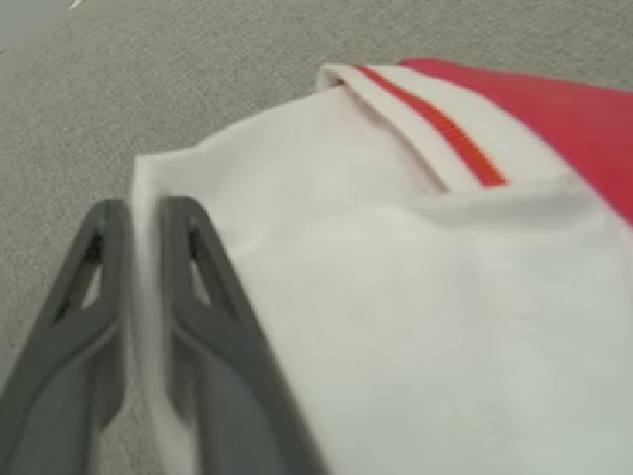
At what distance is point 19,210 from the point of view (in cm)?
27.2

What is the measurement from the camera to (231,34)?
0.322 m

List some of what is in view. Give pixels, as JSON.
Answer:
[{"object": "white cloth", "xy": [488, 362]}]

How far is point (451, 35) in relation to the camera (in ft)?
0.956

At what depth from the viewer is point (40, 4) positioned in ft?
2.899

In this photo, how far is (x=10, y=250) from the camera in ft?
0.842

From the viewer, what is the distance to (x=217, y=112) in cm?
28.7

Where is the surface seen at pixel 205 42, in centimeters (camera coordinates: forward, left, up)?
(32.2, 5.0, 9.2)

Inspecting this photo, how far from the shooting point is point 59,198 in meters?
0.272

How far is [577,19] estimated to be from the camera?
0.286m
